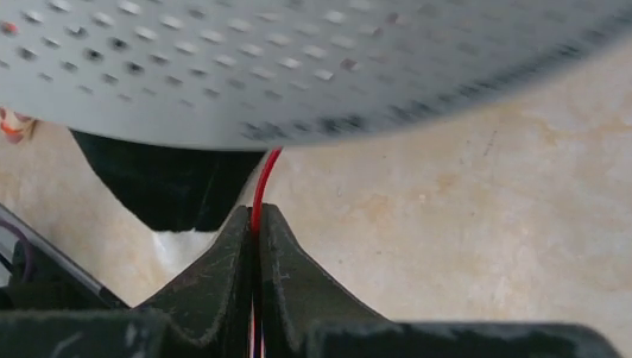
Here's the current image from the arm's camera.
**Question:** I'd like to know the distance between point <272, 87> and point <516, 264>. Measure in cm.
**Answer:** The distance is about 24.9 cm.

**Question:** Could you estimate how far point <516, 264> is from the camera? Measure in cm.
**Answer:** About 29.4 cm.

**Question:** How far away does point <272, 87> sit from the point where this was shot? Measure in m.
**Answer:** The depth is 0.081 m.

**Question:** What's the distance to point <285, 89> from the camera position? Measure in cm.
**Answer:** I'd say 8.2 cm.

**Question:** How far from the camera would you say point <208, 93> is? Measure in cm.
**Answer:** Estimated at 8.1 cm.

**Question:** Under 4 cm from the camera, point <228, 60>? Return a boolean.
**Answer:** False

